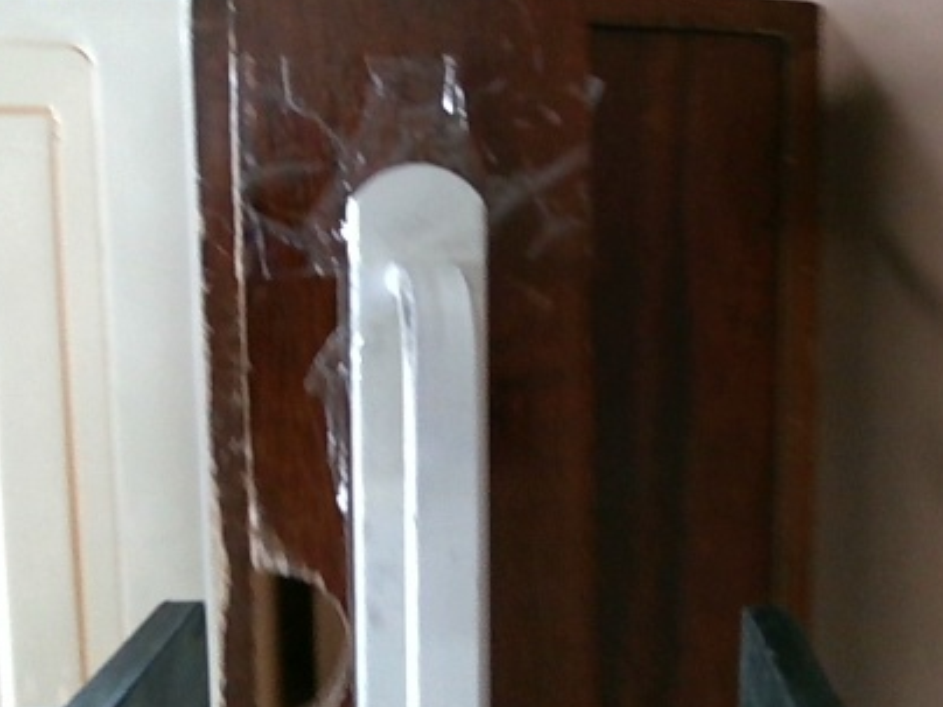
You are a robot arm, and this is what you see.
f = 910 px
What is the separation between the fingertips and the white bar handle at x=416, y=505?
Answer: 1.5 centimetres
